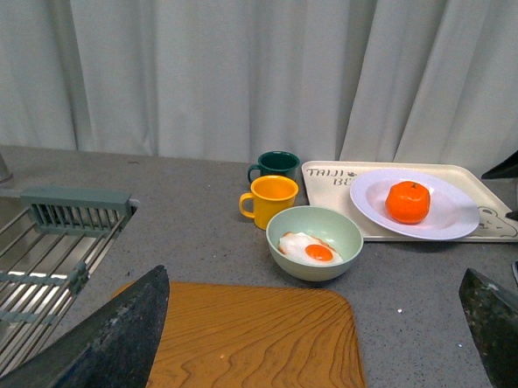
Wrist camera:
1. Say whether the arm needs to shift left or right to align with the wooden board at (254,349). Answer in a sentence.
In the photo, the wooden board at (254,349) is found to the left of the gripper.
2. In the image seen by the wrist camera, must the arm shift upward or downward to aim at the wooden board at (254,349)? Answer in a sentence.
Aiming the end effector at the wooden board at (254,349) requires, in the camera image, a move down.
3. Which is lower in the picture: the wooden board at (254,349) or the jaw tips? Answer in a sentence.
The wooden board at (254,349) is lower in the picture.
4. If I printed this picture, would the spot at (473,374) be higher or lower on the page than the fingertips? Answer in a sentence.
The spot at (473,374) is lower in the picture.
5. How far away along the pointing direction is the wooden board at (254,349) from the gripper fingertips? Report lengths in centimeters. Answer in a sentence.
The along-axis distance from the fingertips to the wooden board at (254,349) works out to 17.1 centimeters.
